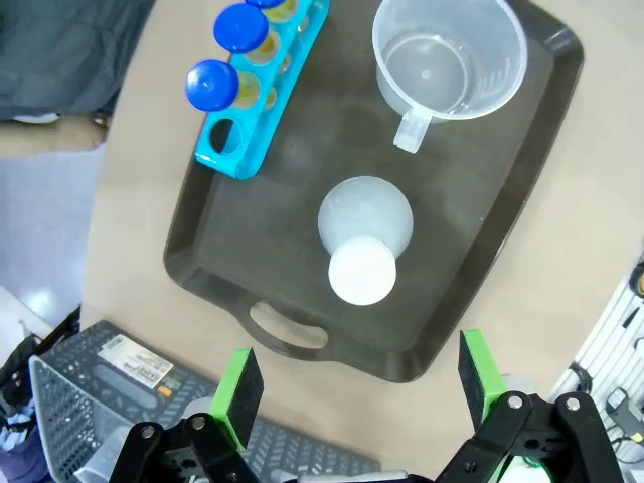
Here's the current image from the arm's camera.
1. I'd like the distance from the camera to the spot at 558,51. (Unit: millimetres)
257 millimeters
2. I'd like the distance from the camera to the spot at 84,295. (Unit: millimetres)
413 millimeters
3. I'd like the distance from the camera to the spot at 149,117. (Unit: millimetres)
335 millimeters
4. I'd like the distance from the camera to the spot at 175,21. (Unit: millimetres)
302 millimeters
